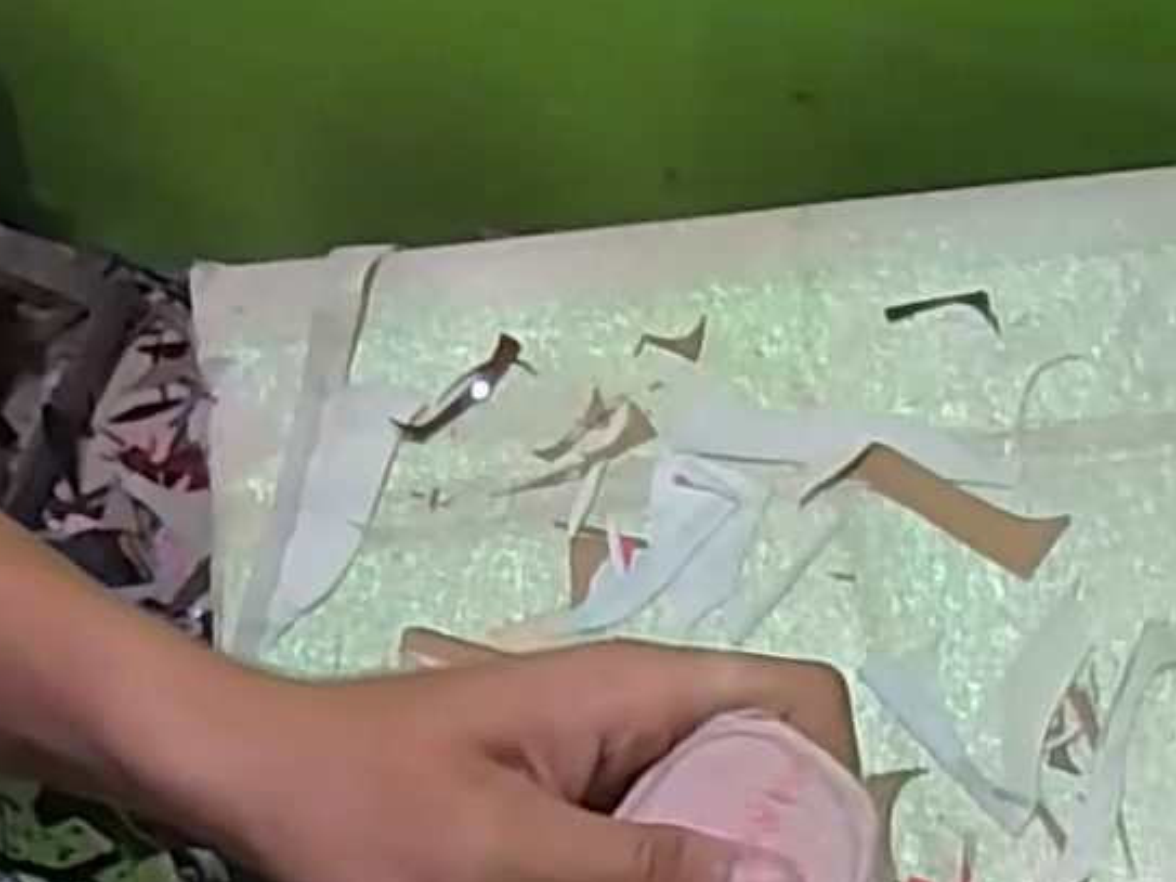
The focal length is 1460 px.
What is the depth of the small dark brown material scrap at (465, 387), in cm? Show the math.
Edges: (396, 433), (521, 350)
True size ≈ 8.1 cm
Size in the image = √((521 - 396)² + (433 - 350)²) = 150 px
Distance from the camera = focal length × true size / size in the image = 1460 × 8.1 / 150 = 78.8 cm
